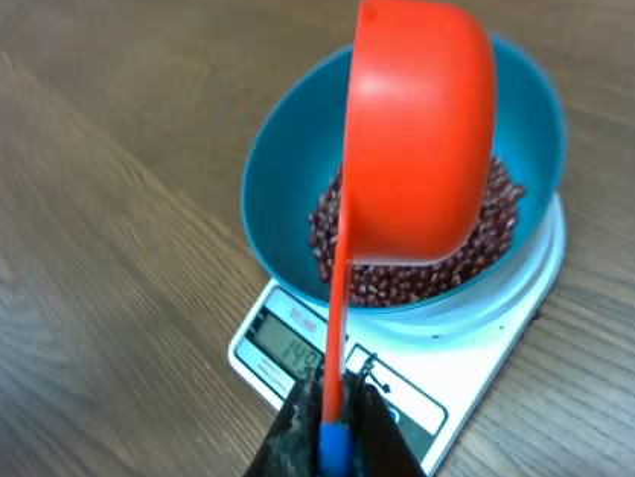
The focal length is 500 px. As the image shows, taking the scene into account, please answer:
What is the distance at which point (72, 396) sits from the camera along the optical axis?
40.0cm

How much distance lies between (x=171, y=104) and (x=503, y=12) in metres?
0.332

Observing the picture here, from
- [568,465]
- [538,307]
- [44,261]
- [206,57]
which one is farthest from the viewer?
[206,57]

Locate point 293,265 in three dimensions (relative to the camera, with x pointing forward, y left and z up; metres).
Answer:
(0.269, 0.013, -0.015)

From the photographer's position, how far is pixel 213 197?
0.432 m

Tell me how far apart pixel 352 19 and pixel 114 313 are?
33.8 cm

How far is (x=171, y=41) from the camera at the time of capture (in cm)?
57.4

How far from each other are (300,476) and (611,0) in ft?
1.379

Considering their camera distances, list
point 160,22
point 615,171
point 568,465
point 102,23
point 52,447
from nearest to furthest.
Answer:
1. point 568,465
2. point 615,171
3. point 52,447
4. point 160,22
5. point 102,23

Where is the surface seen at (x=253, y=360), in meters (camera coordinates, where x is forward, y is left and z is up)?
(0.328, 0.041, -0.079)

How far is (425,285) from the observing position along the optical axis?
26.0cm

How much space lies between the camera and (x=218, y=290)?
385 millimetres

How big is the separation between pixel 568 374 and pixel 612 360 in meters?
0.024

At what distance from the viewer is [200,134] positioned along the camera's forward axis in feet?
1.564

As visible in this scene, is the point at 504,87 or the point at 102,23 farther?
the point at 102,23

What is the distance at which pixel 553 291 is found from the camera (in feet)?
0.924

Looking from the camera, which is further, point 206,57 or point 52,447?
point 206,57

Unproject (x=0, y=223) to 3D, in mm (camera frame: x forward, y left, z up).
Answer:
(550, 339, 17)

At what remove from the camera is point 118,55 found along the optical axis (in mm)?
608

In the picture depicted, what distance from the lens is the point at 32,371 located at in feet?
1.417

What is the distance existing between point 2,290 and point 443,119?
0.523 metres

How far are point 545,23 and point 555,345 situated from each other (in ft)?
0.822

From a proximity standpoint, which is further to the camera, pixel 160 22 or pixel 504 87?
pixel 160 22
